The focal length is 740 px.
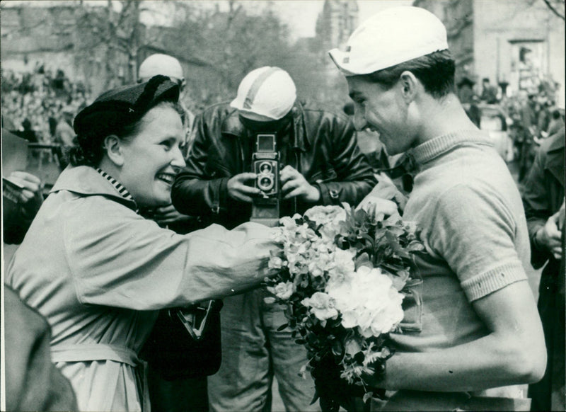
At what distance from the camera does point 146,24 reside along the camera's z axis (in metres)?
10.4

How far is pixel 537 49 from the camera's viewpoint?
1150 inches

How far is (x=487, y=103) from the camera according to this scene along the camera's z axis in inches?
849

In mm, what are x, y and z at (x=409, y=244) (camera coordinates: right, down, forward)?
(364, 111, 2127)

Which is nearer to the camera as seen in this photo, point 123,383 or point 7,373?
point 7,373

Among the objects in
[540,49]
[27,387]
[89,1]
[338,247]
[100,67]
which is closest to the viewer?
[27,387]

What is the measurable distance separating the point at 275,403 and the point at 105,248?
11.3 ft

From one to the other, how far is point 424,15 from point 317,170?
7.28ft

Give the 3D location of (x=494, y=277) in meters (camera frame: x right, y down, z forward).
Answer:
(0.58, 0.19, 2.00)

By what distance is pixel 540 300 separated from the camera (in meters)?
4.58

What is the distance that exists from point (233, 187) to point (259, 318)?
801 millimetres

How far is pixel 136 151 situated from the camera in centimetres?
272

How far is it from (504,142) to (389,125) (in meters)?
17.0

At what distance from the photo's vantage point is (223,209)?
4.23 meters

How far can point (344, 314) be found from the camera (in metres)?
2.11

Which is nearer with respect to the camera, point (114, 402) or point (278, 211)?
point (114, 402)

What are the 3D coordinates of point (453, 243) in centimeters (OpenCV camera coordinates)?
(48, 10, 208)

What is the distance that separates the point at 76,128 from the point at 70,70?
10.2 meters

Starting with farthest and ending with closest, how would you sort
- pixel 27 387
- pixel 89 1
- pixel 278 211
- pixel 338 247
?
1. pixel 89 1
2. pixel 278 211
3. pixel 338 247
4. pixel 27 387

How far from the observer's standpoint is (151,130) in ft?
8.96

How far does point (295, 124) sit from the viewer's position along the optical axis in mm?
4363

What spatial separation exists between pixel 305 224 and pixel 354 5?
2.46 metres
